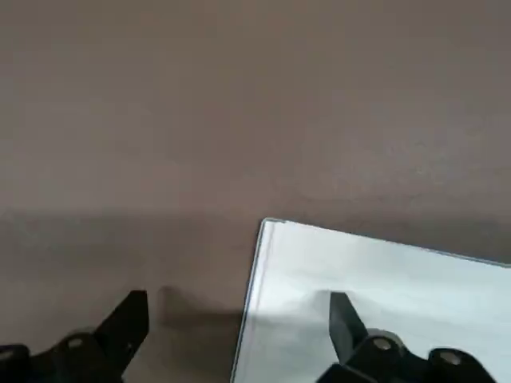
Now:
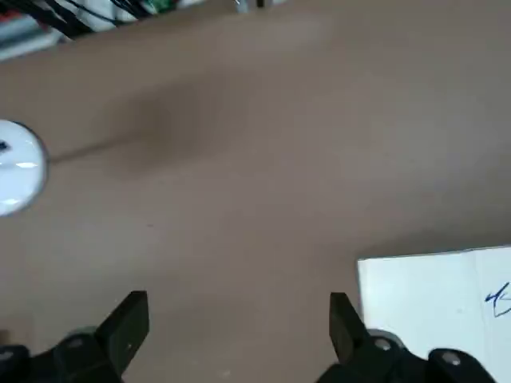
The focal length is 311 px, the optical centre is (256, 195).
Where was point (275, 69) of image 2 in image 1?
out of view
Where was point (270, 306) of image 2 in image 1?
[8, 271]
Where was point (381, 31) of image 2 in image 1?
out of view
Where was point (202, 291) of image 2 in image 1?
out of view
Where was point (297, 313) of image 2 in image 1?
[70, 306]
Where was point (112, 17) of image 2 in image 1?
out of view
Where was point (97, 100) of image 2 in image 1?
out of view
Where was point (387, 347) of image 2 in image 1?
on the gripper
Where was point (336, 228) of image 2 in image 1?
[230, 127]
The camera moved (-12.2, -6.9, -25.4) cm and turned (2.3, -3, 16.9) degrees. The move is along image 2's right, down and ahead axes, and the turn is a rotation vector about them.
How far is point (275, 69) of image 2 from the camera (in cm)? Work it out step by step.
In image 1: out of view, so can't triangulate
Estimated depth ≈ 43.5 cm
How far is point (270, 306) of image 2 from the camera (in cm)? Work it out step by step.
In image 1: (8, 271)
Lens distortion: small
Corrected for the turn = (8, 271) rotated by (-2.3, 3, -16.9) degrees = (63, 346)
Shift in x = 63 − 270 = -207 px
Pixels from centre = 63 − 256 = -193 px
Depth = (focal length × move right − pixels from centre × move ahead) ÷ shift = (311 × (-12.2) − (-193) × (-25.4)) ÷ (-207) = (-3794.2 − 4902.2) ÷ (-207) = -8696.4 ÷ (-207) = 42.0 cm
